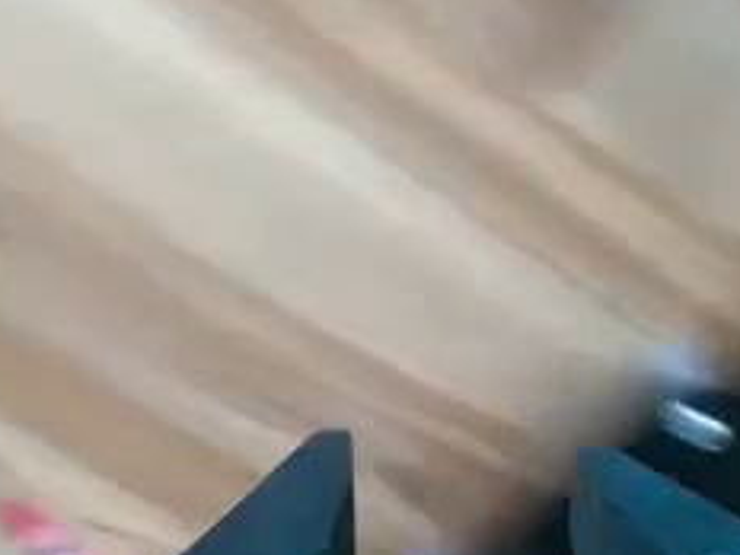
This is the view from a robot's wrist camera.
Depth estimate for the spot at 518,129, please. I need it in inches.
~9 in
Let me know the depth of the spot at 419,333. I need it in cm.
~27 cm
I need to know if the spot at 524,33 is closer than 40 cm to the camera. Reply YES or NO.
YES
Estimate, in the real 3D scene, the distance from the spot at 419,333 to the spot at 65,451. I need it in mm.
~112 mm
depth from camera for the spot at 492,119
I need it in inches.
~9 in
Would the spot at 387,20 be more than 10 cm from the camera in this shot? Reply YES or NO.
YES
